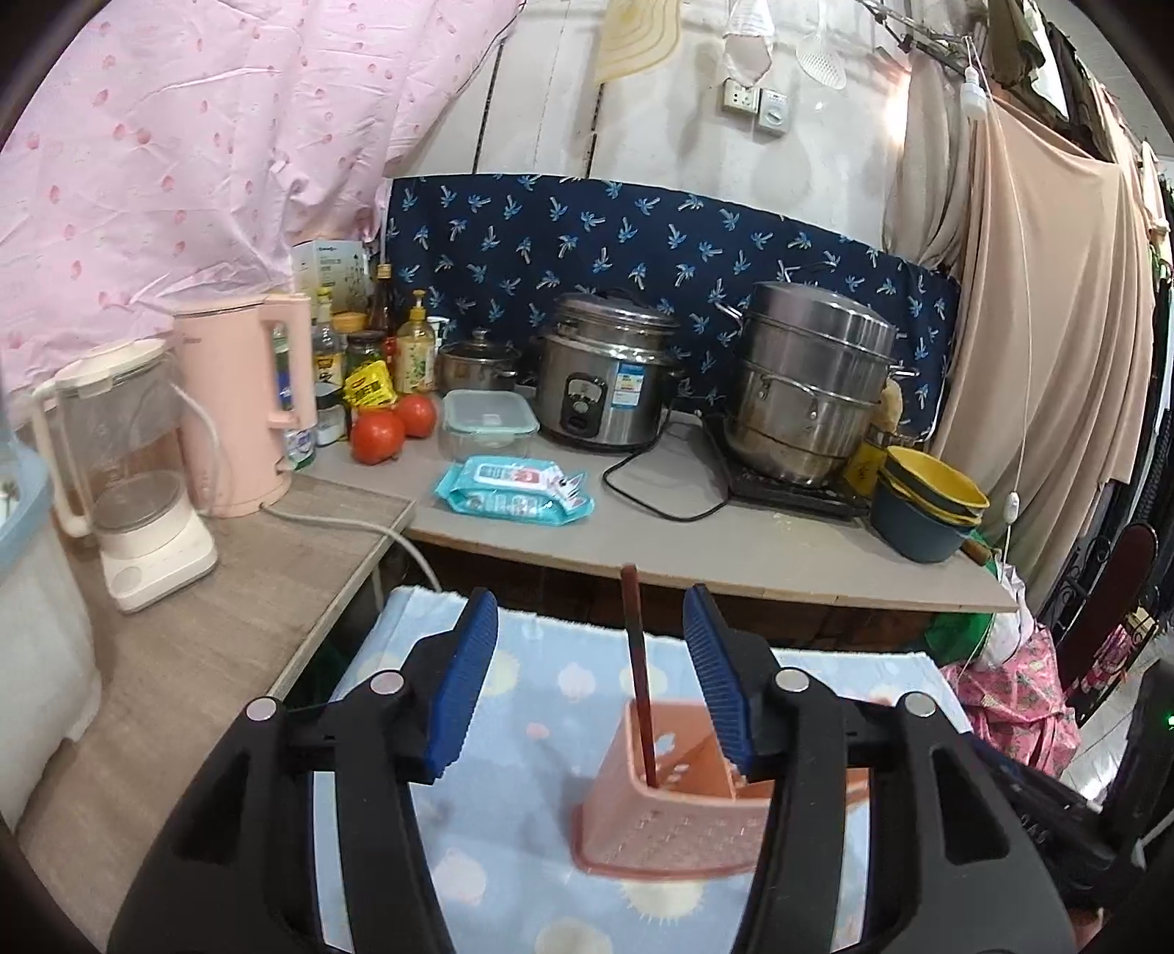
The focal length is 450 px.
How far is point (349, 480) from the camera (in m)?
0.58
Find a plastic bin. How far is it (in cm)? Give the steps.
Location: (478, 422)
Edge pixels: (442, 425), (538, 425)
Size in pixels = 538 - 442 = 96 px
Actual size: about 14.8 cm
Distance = focal length * actual size / size in pixels = 450 * 14.8 / 96 = 69.4 cm
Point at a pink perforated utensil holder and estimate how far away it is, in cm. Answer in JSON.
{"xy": [698, 826], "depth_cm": 17.5}
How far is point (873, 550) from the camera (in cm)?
64.8
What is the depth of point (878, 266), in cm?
83.5
